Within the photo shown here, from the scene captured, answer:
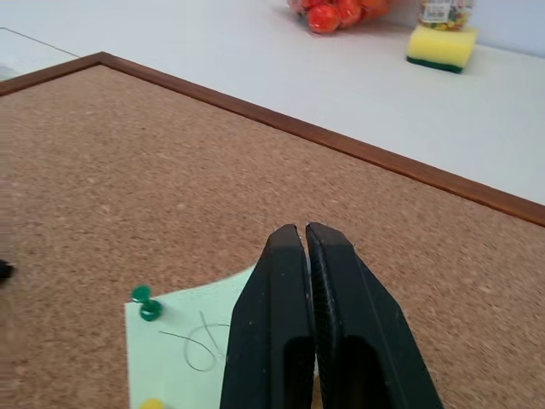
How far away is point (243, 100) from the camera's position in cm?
25.5

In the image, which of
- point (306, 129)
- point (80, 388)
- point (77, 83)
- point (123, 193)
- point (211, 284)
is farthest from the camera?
point (77, 83)

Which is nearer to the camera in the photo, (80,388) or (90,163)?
(80,388)

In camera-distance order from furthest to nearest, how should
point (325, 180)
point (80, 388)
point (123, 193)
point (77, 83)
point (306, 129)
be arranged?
point (77, 83) → point (306, 129) → point (325, 180) → point (123, 193) → point (80, 388)

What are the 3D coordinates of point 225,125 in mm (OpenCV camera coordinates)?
(-29, -55, 230)

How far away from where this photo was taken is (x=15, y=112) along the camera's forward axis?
0.23m

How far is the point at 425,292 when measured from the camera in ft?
0.46

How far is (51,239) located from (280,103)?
0.642 feet

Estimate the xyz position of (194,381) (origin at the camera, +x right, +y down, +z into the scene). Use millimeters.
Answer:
(-24, 57, 108)

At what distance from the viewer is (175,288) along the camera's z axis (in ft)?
0.44

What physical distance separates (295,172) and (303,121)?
7.5 centimetres

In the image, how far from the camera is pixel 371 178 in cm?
19.7

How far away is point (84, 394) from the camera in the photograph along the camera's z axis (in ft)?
0.34

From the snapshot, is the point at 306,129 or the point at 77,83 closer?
the point at 306,129

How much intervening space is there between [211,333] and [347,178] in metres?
0.12

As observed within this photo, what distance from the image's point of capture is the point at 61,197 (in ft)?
0.55

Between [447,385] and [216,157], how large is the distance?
157 mm

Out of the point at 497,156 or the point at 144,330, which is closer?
the point at 144,330

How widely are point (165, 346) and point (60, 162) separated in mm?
131

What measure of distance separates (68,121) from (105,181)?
76 mm

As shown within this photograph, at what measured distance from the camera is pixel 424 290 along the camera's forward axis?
0.466ft

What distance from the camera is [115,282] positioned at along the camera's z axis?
0.13m

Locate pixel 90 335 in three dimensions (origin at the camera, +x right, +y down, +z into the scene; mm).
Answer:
(-63, 46, 117)
